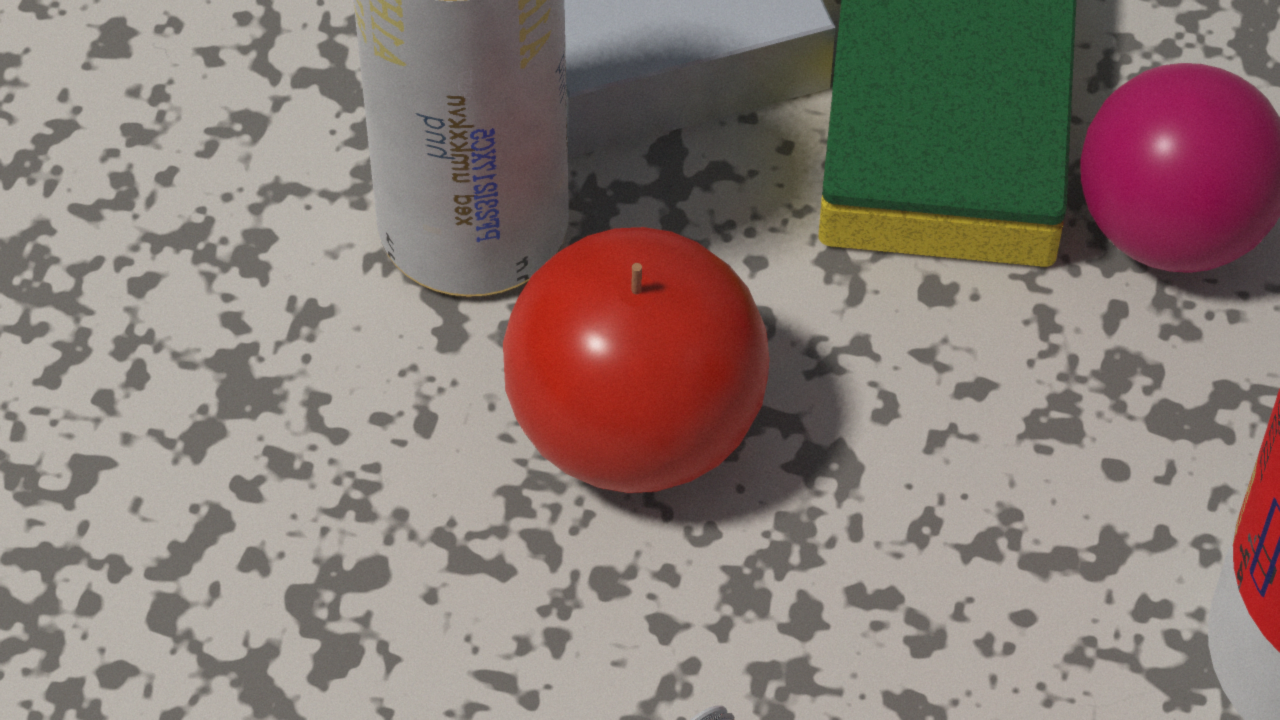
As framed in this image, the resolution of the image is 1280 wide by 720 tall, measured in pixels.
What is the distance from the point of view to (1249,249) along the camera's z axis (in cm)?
86.1

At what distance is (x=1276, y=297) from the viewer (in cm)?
87.8

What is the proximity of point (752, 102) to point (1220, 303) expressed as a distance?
0.471 ft

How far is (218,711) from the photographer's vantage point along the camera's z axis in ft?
2.643

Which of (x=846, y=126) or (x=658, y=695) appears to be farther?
(x=846, y=126)

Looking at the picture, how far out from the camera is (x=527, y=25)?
2.577ft

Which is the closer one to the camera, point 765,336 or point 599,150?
point 765,336

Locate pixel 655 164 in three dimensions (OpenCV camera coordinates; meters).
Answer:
(0.004, -0.055, 0.901)

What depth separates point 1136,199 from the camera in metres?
0.846

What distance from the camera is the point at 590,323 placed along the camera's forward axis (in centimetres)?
79.7

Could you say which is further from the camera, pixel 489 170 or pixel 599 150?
pixel 599 150

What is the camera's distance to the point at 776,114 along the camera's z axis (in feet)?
2.991

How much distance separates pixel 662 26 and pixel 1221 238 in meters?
0.166

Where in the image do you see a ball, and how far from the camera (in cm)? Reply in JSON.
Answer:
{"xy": [1184, 167], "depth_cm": 83.9}

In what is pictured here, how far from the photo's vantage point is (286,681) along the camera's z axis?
0.810 metres

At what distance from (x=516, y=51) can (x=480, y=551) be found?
13.3 centimetres

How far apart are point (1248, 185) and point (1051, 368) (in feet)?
0.238

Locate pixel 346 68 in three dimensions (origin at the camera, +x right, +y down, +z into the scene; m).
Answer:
(-0.085, -0.084, 0.920)
